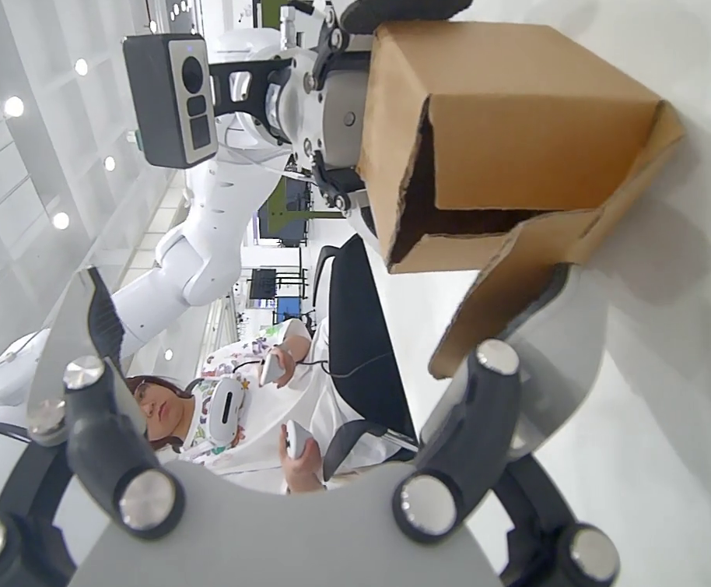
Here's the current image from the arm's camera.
The surface at (75, 225) and the surface at (653, 135): which one is nearer to the camera? the surface at (653, 135)
Estimate depth: the surface at (164, 434). Roughly is fine. 35 inches
Is the surface at (224, 362) in front of the surface at (259, 101), as seen from the camera? (Y/N) N
Can you tell how far the surface at (303, 453) is from the camera? Roughly is fine. 32 inches
Give me the depth of the surface at (187, 423). Roughly is fine. 37 inches
